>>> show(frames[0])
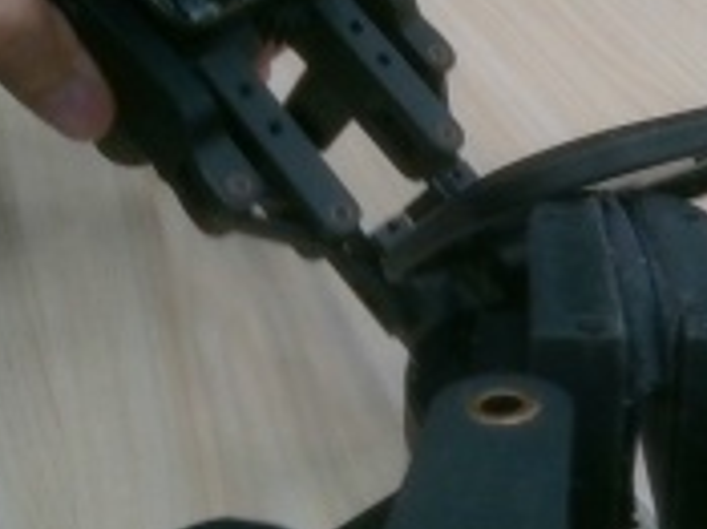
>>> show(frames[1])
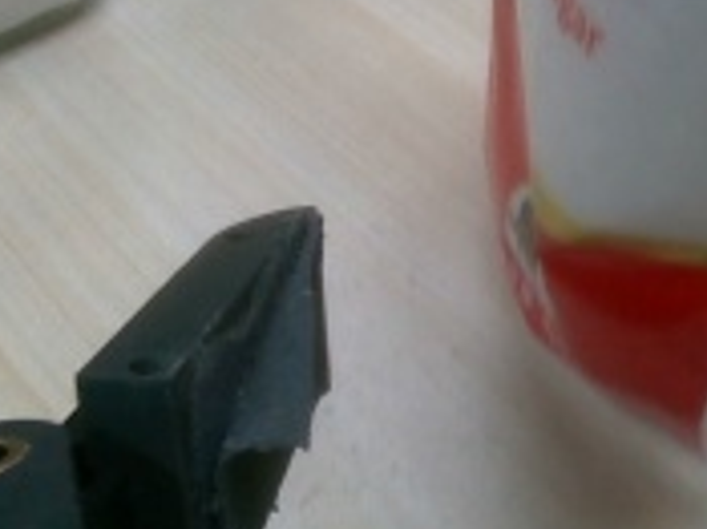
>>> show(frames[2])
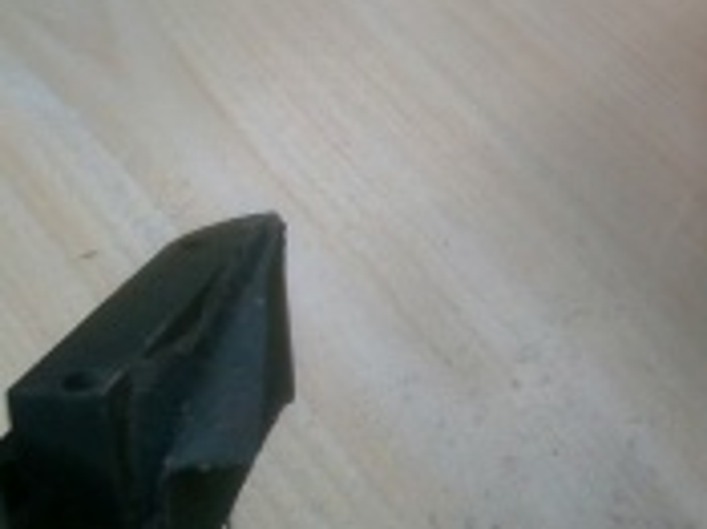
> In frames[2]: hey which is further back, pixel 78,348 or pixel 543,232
pixel 543,232
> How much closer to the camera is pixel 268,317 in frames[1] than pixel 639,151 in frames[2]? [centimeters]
8.5 cm
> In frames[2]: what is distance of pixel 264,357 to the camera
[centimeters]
approximately 9.4 cm
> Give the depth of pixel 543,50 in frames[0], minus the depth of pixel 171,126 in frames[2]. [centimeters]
20.6 cm
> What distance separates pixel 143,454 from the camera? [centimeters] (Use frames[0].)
approximately 24.2 cm
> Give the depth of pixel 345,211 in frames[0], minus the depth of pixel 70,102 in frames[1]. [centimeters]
-3.2 cm
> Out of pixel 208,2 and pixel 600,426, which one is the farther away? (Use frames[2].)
pixel 208,2
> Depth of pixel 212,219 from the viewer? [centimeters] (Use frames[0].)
approximately 19.6 cm
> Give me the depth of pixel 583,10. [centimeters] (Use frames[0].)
approximately 41.1 cm
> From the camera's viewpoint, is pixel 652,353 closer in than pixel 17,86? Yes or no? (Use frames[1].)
yes
